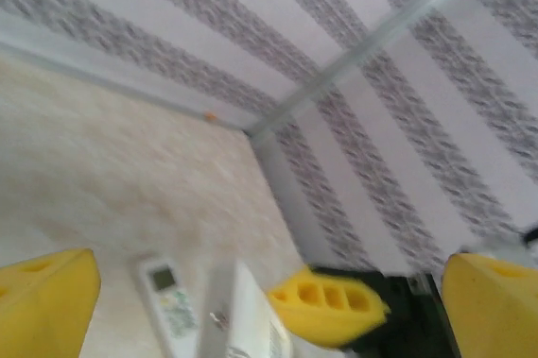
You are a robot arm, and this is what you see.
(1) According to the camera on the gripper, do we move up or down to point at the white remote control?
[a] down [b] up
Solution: a
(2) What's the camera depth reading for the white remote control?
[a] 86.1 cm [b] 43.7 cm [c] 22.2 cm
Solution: b
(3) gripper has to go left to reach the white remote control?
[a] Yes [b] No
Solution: a
